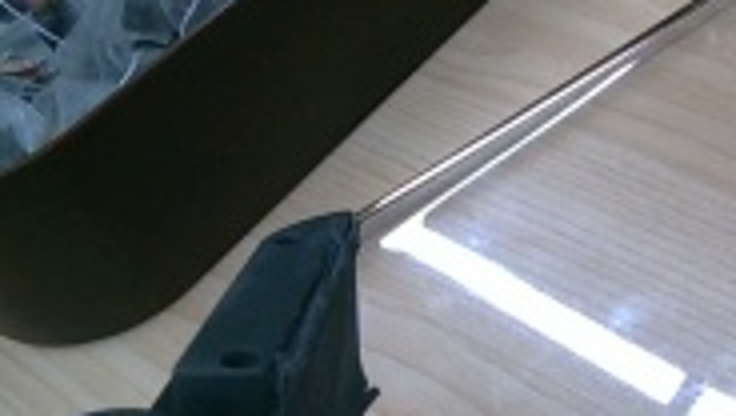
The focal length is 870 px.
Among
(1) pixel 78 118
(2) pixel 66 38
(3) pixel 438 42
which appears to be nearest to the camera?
(1) pixel 78 118

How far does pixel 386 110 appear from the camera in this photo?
274 mm

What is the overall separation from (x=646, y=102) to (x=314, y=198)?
0.332 feet

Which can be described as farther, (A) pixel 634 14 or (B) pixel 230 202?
(A) pixel 634 14

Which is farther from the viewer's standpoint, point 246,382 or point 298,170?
point 298,170

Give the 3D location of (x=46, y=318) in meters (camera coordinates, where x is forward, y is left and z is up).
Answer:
(0.234, 0.080, -0.028)

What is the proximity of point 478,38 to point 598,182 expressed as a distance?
7.5cm

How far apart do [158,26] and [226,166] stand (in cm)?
4.3

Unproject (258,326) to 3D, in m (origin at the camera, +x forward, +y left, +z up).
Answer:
(0.078, 0.009, -0.010)

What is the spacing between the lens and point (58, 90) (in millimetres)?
216

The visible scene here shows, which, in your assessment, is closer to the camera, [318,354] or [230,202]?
[318,354]

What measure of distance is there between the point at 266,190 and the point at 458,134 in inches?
2.29

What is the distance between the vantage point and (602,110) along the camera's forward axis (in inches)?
9.87

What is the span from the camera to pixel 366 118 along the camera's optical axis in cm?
27.2

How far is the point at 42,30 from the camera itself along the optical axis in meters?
0.27

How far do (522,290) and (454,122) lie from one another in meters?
0.07

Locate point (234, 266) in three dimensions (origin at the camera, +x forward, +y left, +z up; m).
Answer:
(0.249, 0.036, -0.016)

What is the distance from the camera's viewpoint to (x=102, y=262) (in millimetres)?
224

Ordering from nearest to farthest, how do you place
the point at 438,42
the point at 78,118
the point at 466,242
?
the point at 78,118
the point at 466,242
the point at 438,42

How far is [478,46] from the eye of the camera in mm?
282

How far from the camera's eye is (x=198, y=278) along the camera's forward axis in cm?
24.7

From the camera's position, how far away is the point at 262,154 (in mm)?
245

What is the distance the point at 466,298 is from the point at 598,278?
34mm
